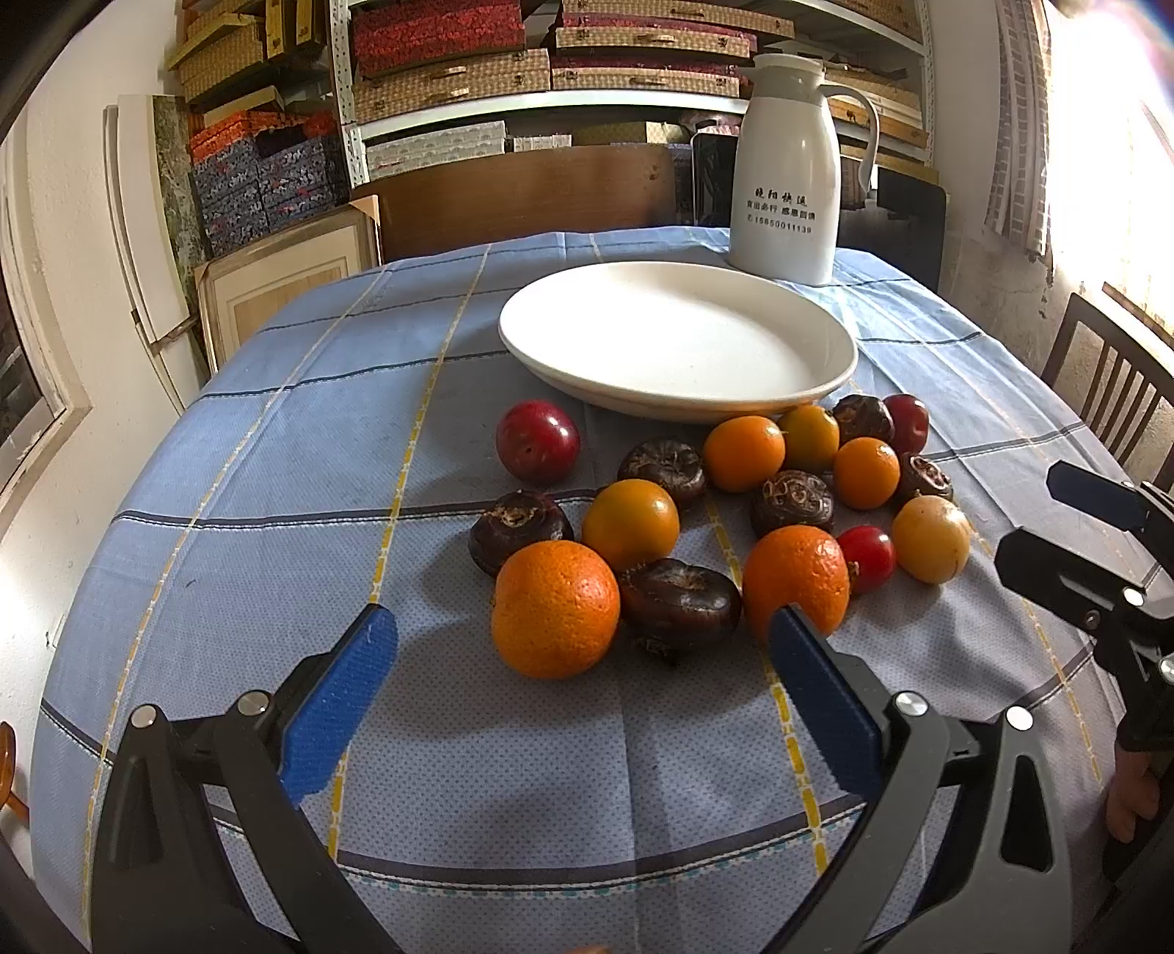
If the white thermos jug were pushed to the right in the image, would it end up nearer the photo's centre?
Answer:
no
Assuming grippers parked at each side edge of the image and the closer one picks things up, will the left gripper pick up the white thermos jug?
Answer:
no
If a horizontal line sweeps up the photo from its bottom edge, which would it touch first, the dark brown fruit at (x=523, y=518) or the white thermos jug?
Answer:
the dark brown fruit
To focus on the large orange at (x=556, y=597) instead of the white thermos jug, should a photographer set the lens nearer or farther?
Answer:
nearer
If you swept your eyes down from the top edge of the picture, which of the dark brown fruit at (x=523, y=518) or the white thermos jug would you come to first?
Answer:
the white thermos jug
